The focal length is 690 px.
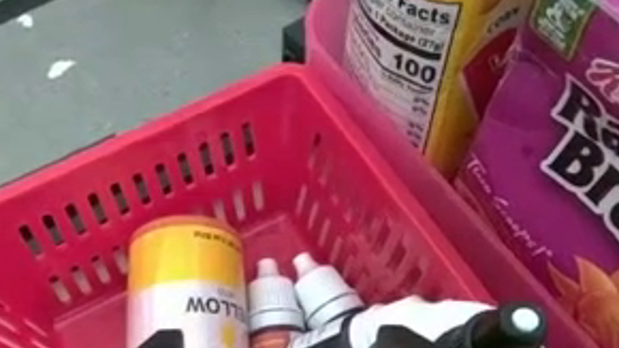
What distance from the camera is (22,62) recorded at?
4.399 feet

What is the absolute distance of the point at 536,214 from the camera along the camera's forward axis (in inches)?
6.51

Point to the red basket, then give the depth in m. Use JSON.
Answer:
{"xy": [56, 246], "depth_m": 0.189}

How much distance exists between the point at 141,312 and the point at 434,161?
88mm

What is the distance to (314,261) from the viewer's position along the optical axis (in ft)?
0.725

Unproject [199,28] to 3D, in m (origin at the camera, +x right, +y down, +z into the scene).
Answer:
(-0.225, -0.290, 1.400)

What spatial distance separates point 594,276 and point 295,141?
8.9 cm

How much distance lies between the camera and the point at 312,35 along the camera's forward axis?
193 millimetres

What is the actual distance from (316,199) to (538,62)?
84mm

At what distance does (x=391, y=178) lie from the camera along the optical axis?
0.582ft

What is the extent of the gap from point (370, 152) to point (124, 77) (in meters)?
1.218

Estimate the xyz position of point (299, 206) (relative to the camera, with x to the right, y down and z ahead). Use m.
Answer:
(-0.004, 0.010, 0.223)

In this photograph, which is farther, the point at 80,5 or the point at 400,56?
the point at 80,5

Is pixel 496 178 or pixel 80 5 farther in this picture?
pixel 80 5

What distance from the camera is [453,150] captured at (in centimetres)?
18.7

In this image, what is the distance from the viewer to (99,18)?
1.411 m

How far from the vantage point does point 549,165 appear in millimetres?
159

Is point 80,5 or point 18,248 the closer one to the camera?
point 18,248
